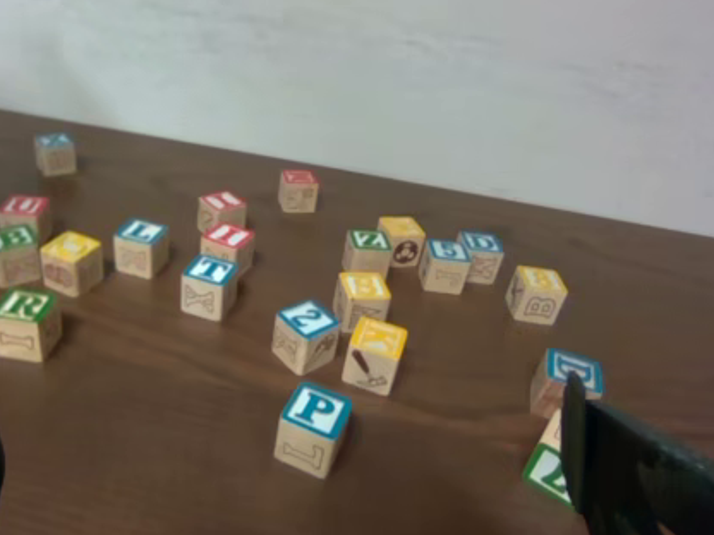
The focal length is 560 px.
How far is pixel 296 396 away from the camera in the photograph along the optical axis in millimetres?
284

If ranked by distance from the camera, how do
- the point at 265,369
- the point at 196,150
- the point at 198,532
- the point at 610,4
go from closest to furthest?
the point at 198,532 → the point at 265,369 → the point at 610,4 → the point at 196,150

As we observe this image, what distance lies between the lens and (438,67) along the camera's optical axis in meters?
0.562

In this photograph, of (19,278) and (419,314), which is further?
(419,314)

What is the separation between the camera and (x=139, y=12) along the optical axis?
21.61 inches

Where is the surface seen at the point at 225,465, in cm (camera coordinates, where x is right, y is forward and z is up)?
(-6.7, 27.7, -10.1)

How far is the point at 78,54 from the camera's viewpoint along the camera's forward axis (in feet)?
1.880

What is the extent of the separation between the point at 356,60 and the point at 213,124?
0.171 metres

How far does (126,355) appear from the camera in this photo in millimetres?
325

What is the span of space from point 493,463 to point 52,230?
36.1 cm

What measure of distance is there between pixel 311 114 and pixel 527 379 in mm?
356

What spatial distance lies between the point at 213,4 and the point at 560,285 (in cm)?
41.7

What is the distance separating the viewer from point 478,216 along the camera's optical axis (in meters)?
0.577

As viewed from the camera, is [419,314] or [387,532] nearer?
[387,532]

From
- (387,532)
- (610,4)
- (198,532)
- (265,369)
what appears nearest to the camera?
(198,532)

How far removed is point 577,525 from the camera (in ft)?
0.968

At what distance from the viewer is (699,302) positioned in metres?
0.511

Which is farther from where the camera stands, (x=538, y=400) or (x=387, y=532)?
(x=538, y=400)

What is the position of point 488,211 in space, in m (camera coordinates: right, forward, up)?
(0.131, 0.593, 0.057)

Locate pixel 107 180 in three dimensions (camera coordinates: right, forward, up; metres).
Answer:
(-0.239, 0.504, 0.083)

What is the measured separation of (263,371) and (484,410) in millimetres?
135

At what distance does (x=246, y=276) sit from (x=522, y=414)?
0.209m

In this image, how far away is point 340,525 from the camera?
0.871 feet
